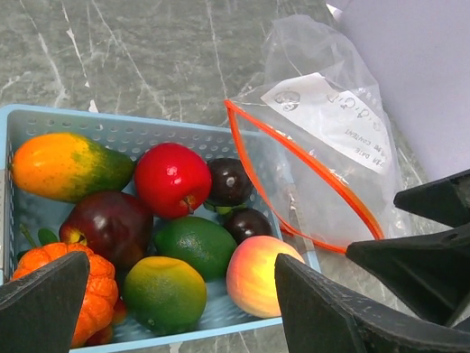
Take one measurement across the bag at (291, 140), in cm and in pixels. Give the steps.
Physical size ~ 14.0 cm
Endpoints: (240, 155), (385, 115)
Size in the image = sqrt((385 - 240)**2 + (155 - 115)**2) = 150 px
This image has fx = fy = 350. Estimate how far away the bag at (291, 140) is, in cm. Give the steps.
Depth = focal length * physical size / size in the image = 350 * 14.0 / 150 = 32.7 cm
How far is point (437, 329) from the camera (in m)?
0.068
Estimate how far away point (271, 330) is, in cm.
40.3
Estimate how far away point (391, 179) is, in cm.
32.3
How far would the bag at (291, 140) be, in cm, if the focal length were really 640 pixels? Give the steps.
Depth = focal length * physical size / size in the image = 640 * 14.0 / 150 = 59.7 cm
